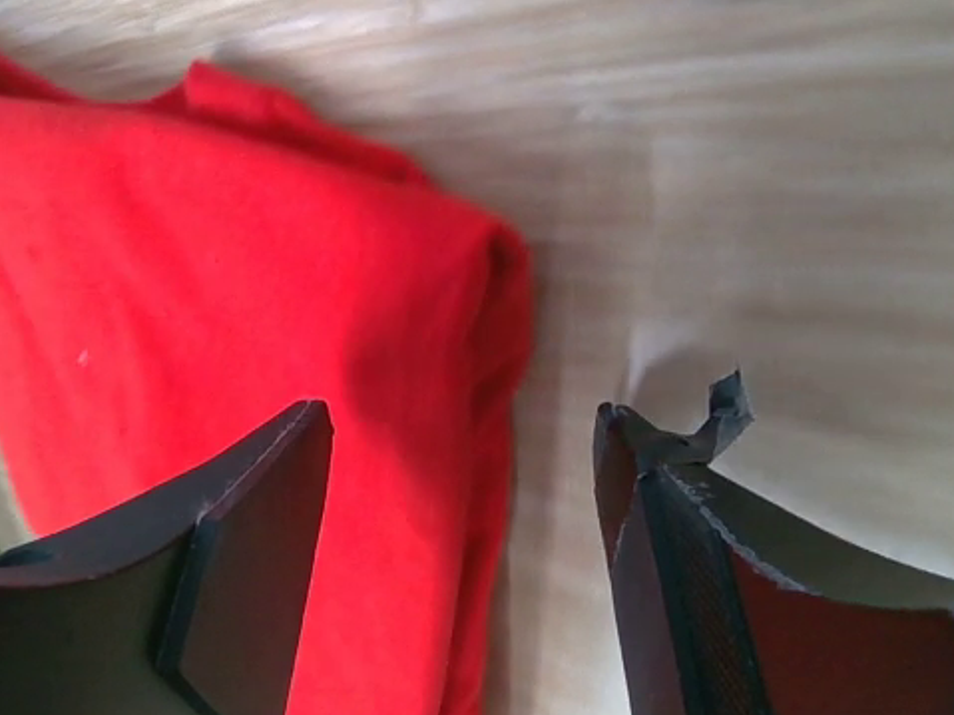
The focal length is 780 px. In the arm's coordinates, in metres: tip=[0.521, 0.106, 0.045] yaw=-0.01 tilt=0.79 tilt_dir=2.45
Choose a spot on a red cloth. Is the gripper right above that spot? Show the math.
Red cloth: pixel (184, 261)
Going straight down, the gripper lands at: (458, 419)
Error right in the picture ≈ -0.074 m
Error up in the picture ≈ 0.018 m
Picture right, in the arm's axes = (cos(yaw), sin(yaw)) = (cos(-0.01), sin(-0.01)) = (1.000, -0.010)
Picture up, in the arm's axes = (-sin(yaw), cos(yaw)) = (0.010, 1.000)
Move = error right × picture right + error up × picture up = -0.074 × (1.000, -0.010) + 0.018 × (0.010, 1.000) = (-0.074, 0.019) m
New position = tip + move = (0.521, 0.106) + (-0.074, 0.019) = (0.447, 0.125) m
Distance to move = √((-0.074)² + 0.019²) = 0.076 m
Lined up (within 0.02 m)? 0.076 ≥ 0.02, so no
